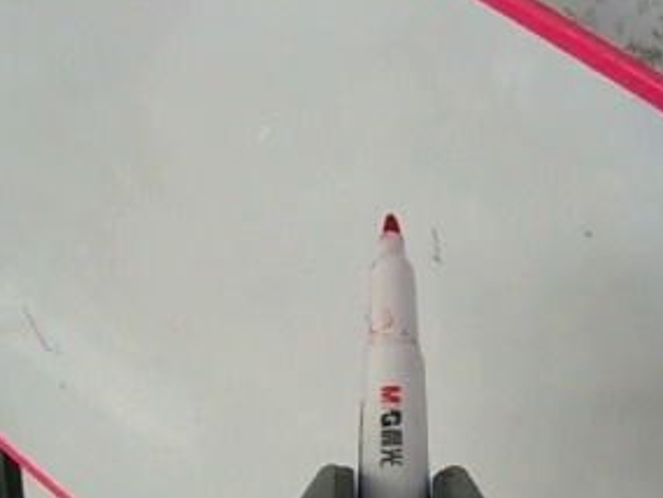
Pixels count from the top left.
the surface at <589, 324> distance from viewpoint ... 10.0 inches
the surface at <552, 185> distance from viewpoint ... 9.6 inches
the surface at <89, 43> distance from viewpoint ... 13.0 inches
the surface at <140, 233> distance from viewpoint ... 14.0 inches
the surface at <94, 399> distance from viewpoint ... 16.0 inches
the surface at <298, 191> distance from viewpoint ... 11.9 inches
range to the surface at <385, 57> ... 10.4 inches
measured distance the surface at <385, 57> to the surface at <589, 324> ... 3.4 inches
